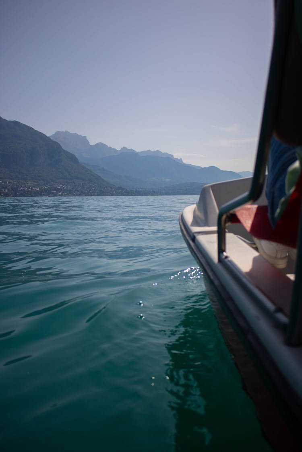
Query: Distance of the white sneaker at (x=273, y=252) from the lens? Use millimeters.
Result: 1865mm
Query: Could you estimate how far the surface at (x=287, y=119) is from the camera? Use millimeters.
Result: 1837mm
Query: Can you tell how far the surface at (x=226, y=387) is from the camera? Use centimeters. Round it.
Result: 186cm
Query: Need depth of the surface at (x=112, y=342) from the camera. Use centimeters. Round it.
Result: 188cm
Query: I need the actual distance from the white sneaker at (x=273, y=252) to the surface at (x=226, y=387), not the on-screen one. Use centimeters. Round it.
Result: 76cm
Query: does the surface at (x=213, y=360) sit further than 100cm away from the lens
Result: yes
